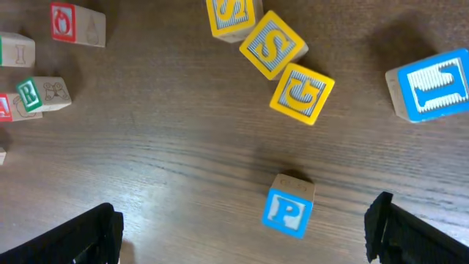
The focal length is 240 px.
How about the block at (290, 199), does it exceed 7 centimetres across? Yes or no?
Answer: No
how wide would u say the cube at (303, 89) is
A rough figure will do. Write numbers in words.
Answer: Three centimetres
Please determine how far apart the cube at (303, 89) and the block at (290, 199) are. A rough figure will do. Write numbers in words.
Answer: Seven centimetres
